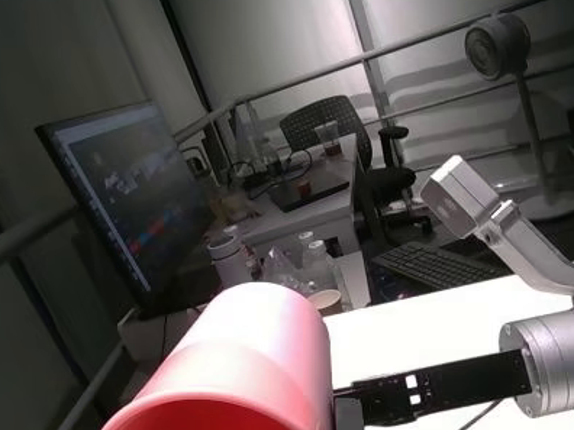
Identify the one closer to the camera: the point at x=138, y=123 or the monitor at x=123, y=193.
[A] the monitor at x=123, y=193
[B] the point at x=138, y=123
A
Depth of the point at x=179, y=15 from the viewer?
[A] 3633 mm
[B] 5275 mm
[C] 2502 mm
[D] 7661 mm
A
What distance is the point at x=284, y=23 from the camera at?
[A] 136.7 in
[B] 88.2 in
A
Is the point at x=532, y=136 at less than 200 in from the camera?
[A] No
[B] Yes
B
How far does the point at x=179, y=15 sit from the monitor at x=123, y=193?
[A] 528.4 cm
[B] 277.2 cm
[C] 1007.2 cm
B
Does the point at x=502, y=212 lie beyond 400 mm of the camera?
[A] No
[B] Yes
A
